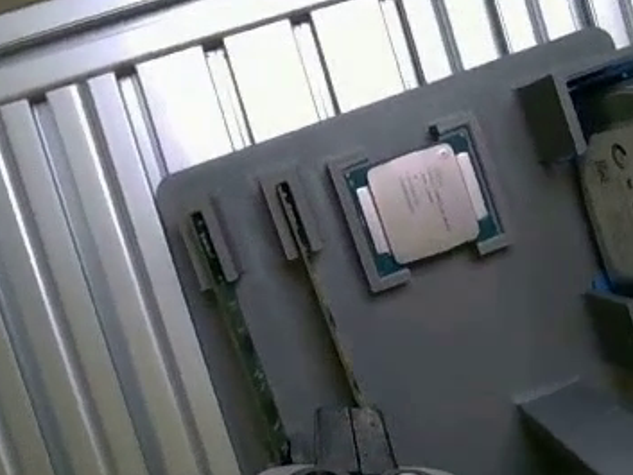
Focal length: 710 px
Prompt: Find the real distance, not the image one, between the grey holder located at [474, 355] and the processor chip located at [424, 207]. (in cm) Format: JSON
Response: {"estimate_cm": 7.1}

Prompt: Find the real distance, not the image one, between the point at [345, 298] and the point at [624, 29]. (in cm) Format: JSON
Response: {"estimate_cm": 17.3}

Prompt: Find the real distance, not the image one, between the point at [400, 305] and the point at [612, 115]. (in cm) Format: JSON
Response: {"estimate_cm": 11.3}

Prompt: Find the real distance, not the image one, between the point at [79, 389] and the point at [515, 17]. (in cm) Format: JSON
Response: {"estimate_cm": 25.3}

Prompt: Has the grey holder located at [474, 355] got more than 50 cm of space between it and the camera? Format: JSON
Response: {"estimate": false}

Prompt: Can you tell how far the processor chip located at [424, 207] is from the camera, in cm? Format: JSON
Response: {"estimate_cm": 29.2}

